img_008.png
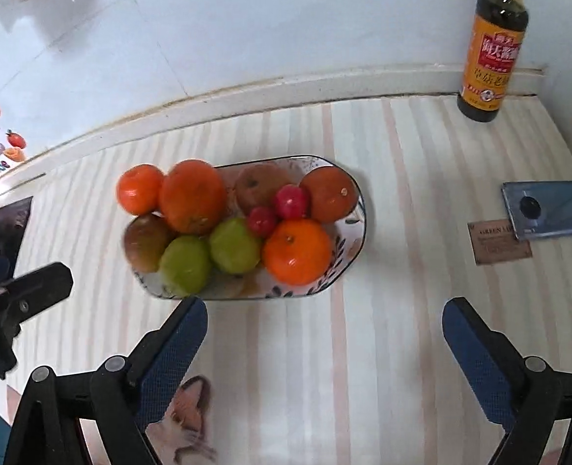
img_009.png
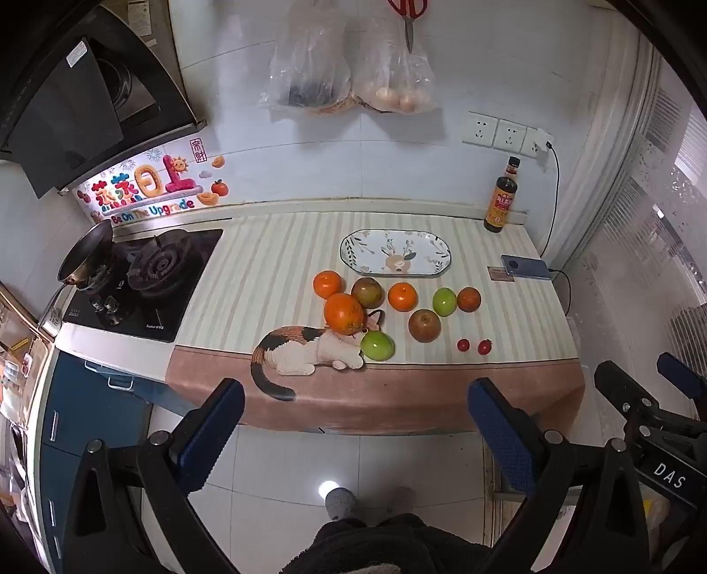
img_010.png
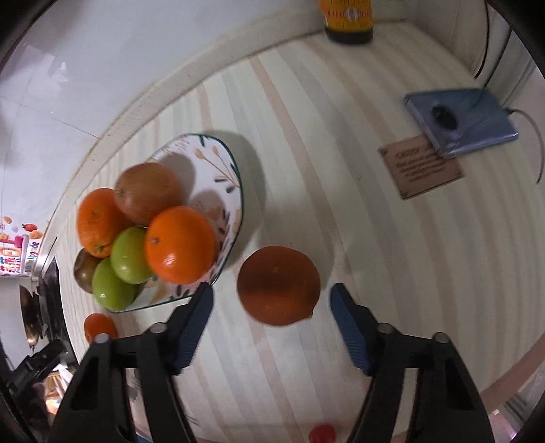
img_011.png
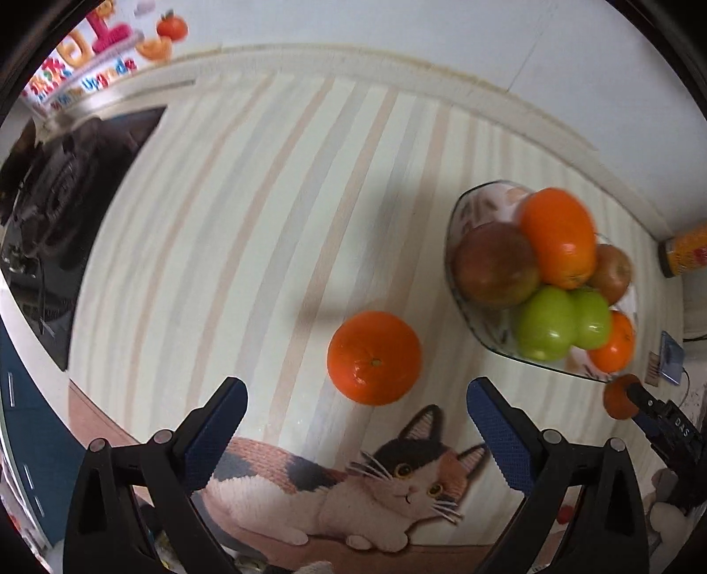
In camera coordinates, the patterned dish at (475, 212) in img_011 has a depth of 0.209 m.
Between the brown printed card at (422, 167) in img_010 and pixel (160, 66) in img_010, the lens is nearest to the brown printed card at (422, 167) in img_010.
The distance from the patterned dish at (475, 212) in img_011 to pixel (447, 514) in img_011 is 0.280 m.
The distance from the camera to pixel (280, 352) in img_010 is 0.156 m.
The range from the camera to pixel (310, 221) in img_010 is 0.163 m.
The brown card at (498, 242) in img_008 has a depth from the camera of 0.264 m.
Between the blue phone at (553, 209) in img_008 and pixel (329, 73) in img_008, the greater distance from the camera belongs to pixel (329, 73) in img_008.
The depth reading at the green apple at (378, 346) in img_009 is 0.492 m.
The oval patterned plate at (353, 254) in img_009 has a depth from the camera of 0.674 m.
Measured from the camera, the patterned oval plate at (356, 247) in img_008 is 0.273 m away.
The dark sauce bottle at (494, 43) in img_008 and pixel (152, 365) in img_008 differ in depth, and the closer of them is pixel (152, 365) in img_008.
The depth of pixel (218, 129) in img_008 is 0.419 m.
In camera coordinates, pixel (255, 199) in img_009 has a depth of 0.765 m.
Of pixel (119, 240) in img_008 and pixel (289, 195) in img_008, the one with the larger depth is pixel (119, 240) in img_008.
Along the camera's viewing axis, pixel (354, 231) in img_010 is 0.151 m out.
